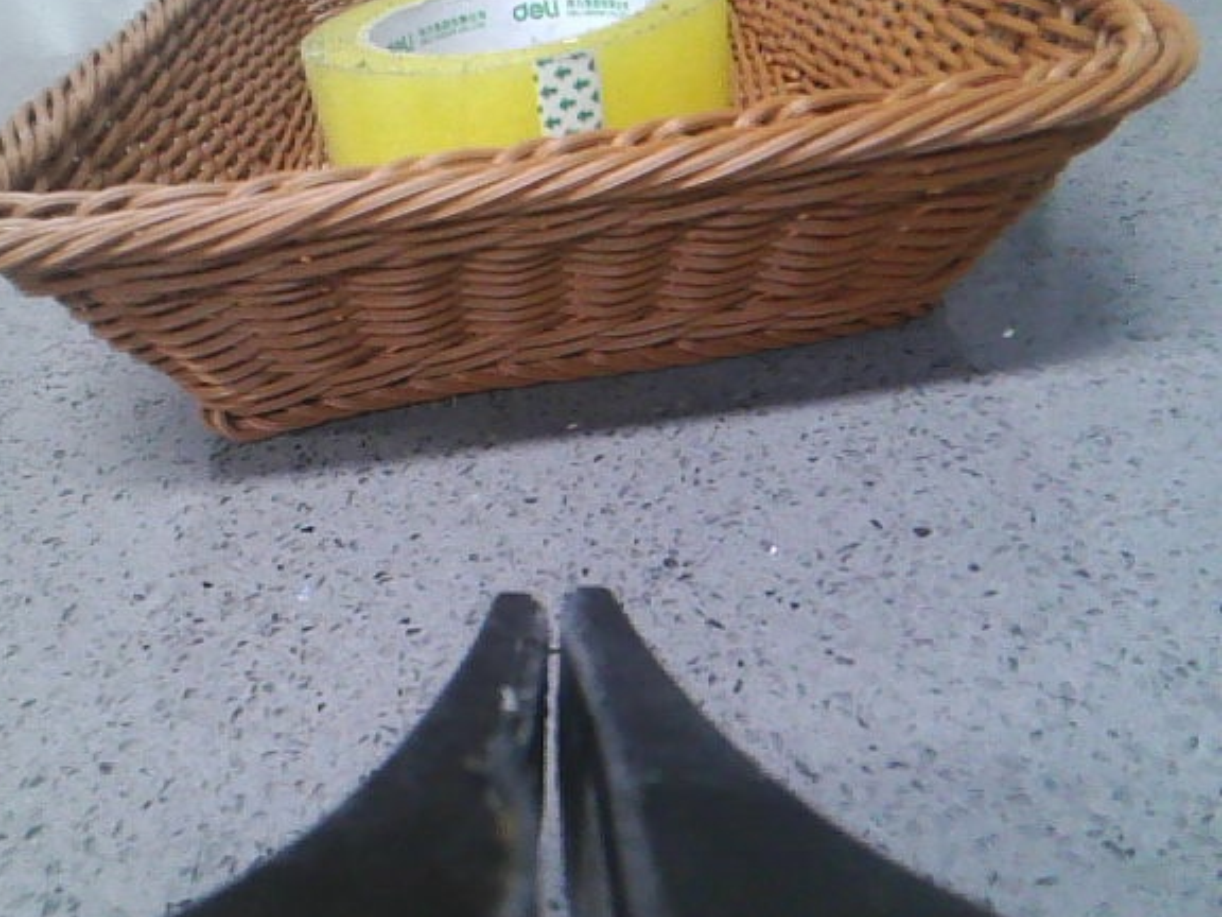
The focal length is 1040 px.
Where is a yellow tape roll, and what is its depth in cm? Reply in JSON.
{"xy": [508, 56], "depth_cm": 23.7}
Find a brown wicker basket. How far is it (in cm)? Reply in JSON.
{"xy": [917, 90], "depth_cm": 18.3}
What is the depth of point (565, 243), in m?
0.199
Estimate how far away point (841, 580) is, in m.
0.182
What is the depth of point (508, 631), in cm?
10.1
